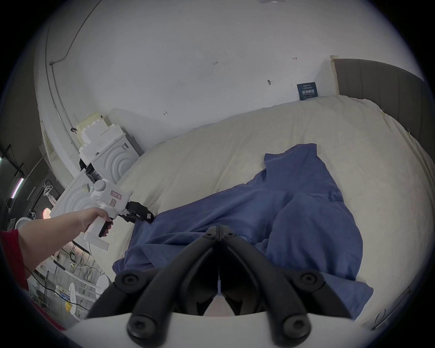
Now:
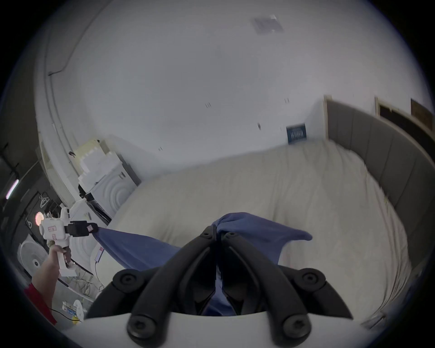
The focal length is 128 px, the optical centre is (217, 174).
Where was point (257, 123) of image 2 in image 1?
[266, 79]
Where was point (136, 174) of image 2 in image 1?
[140, 145]
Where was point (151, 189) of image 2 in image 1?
[157, 151]
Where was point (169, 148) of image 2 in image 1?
[176, 110]
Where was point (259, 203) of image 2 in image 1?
[281, 134]
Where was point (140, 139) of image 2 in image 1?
[145, 105]
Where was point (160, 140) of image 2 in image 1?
[167, 103]
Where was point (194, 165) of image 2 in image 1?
[202, 126]
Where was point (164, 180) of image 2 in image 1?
[171, 141]
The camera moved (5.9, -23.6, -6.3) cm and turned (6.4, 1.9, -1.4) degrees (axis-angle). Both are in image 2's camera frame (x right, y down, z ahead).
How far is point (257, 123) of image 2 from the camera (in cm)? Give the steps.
Match in image 1: (266, 79)
Lens distortion: too large to triangulate
Depth ≈ 91.4 cm
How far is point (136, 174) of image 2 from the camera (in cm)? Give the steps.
Match in image 1: (140, 145)
Lens distortion: too large to triangulate
Depth ≈ 146.1 cm
